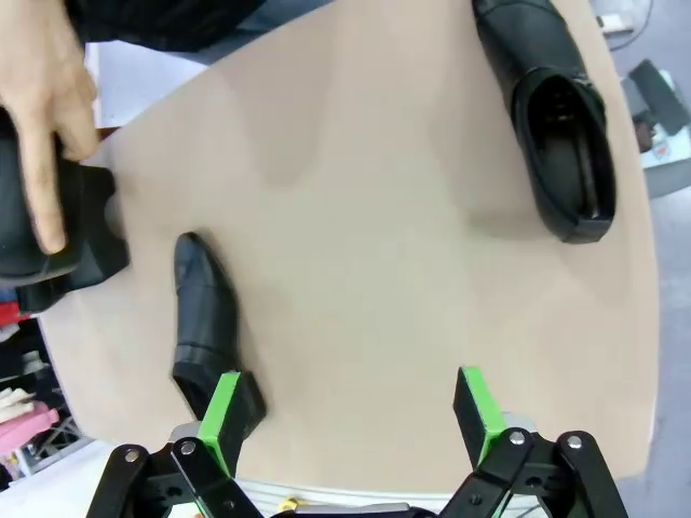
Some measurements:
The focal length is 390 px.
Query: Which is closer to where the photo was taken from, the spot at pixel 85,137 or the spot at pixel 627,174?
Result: The spot at pixel 85,137 is nearer.
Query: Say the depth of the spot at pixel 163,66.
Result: It's about 1522 millimetres away.
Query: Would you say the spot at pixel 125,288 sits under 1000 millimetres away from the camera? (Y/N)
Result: Y
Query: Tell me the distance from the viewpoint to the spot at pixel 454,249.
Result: It's 368 millimetres away.
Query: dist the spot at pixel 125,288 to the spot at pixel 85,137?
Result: roughly 442 millimetres
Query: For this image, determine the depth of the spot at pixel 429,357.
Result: Roughly 398 millimetres from the viewpoint.
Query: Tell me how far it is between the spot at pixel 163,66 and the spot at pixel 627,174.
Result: I'd say 1863 millimetres.
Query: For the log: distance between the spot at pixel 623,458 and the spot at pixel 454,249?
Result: ~319 millimetres
